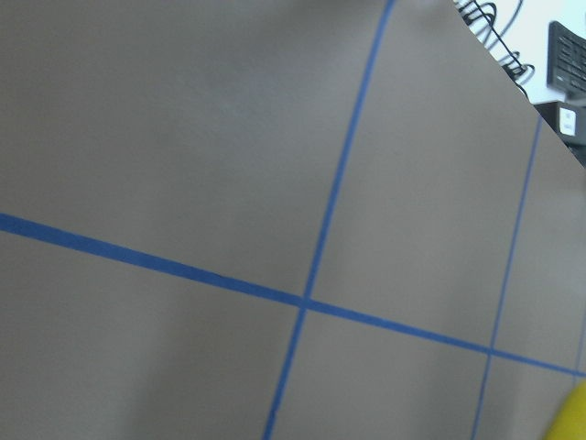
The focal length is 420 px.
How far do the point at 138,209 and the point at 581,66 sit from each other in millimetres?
1160

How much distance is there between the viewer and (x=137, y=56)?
0.967 feet

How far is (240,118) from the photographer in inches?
13.70

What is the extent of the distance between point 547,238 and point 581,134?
0.338m

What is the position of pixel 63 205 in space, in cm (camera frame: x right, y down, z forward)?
(-14.7, -1.0, 27.2)

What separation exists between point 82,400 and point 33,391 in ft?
0.104

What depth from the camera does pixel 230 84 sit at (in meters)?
0.341

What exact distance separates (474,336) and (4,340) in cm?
56.4

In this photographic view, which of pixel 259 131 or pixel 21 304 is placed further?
pixel 259 131

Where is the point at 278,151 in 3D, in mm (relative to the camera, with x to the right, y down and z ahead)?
(-13, -62, 374)

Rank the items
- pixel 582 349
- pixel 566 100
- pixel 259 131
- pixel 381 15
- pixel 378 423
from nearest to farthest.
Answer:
pixel 259 131 < pixel 381 15 < pixel 378 423 < pixel 582 349 < pixel 566 100

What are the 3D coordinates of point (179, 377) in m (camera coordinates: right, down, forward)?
(-0.088, 0.119, 0.327)

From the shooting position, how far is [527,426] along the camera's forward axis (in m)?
0.738

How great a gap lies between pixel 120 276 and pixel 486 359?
0.552 metres

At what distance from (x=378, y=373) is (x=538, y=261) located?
0.422 meters

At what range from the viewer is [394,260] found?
0.483m

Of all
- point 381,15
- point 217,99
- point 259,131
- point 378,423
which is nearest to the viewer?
point 217,99

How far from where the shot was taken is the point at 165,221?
0.314m

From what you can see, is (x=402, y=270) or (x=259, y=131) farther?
(x=402, y=270)

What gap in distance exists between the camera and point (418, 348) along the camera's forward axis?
521 millimetres

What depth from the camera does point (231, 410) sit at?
35.8 centimetres

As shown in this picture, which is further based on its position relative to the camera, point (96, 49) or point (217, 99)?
point (217, 99)

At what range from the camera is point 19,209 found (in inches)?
10.11
